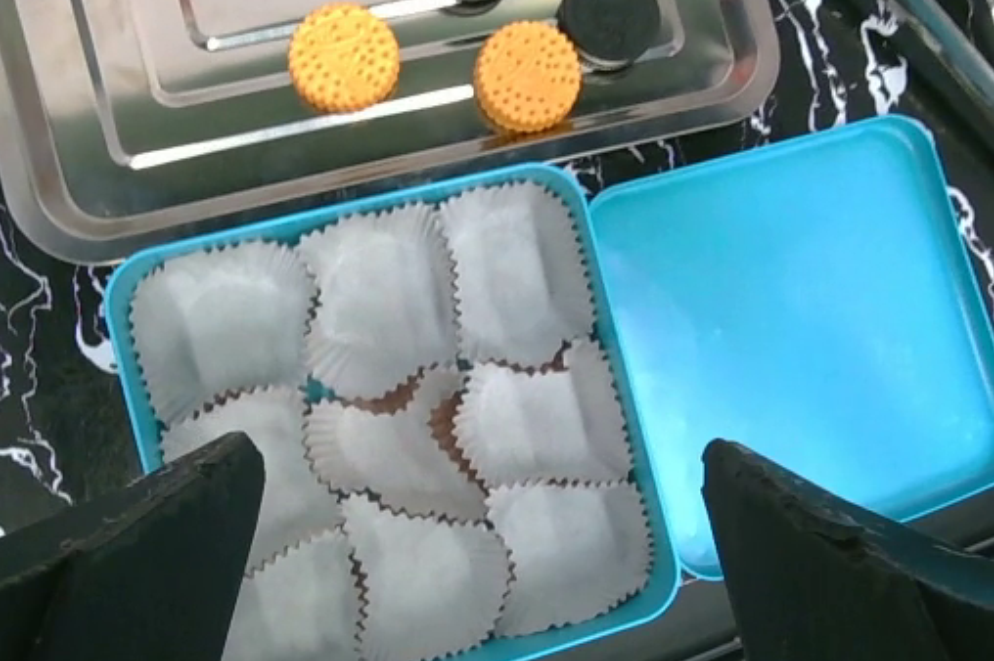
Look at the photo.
Toward the orange cookie at (x=343, y=51): must the black cookie at (x=607, y=12) shift left or right in the frame? Answer: left
After the gripper moves 20 cm in its pointing direction, are the fingertips beyond the point level with the black cookie at (x=607, y=12)? Answer: No.
